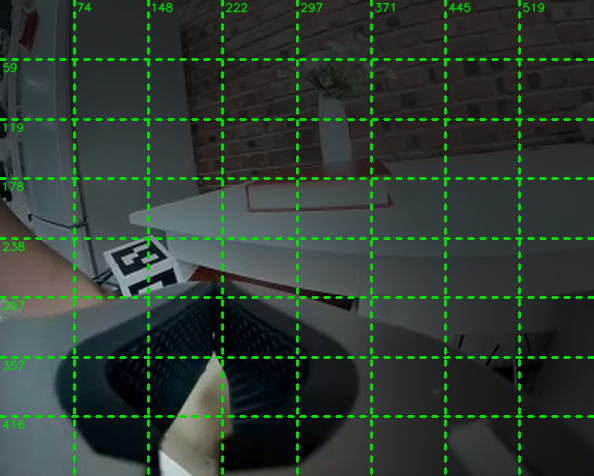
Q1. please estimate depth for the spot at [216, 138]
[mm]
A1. 910 mm

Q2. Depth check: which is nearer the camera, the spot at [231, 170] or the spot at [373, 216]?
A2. the spot at [373, 216]

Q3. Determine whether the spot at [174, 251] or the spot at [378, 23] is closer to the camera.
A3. the spot at [174, 251]

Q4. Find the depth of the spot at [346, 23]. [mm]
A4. 601 mm

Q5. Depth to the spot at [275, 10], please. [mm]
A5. 639 mm

